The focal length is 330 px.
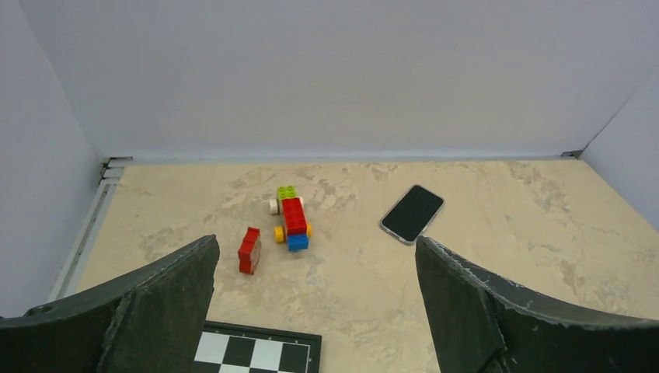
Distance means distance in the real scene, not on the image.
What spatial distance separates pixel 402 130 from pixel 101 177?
63.3cm

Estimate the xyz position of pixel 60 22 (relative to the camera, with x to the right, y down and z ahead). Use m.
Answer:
(-0.409, -0.249, 0.492)

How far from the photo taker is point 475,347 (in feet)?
0.286

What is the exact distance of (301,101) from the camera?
2.148ft

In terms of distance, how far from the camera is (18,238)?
17.60 inches

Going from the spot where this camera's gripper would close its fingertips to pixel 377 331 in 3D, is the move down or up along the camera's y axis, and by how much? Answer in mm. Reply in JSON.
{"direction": "down", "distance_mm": 184}

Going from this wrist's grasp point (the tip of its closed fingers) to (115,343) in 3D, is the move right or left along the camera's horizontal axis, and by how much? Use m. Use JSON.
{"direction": "left", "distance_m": 0.044}

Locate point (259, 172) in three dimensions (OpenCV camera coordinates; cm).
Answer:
(-15.4, -3.4, 68.9)

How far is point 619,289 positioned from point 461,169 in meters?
0.365

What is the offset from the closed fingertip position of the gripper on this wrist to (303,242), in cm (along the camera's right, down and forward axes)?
(-4.1, 5.9, 37.9)

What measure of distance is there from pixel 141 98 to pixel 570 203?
0.913 m

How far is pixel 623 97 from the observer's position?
0.788m

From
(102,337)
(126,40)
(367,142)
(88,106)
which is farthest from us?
(367,142)

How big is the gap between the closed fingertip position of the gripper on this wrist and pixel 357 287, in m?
0.411

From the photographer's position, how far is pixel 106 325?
75 mm

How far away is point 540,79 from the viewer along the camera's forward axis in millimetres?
709

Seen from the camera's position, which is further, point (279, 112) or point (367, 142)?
point (367, 142)

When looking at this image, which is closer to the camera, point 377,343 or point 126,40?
point 377,343

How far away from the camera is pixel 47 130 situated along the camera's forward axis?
1.690 feet

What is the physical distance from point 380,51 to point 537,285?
1.648ft

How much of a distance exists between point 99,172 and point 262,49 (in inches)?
16.34

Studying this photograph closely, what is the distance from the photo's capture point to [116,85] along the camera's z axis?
0.574 metres

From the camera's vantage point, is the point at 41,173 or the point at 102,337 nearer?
the point at 102,337

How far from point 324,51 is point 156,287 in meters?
0.565

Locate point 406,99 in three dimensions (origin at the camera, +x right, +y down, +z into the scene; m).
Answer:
(0.148, -0.185, 0.690)

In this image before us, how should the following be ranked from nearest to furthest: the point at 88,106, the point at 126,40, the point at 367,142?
the point at 126,40 < the point at 88,106 < the point at 367,142

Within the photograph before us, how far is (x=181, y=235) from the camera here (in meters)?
0.562
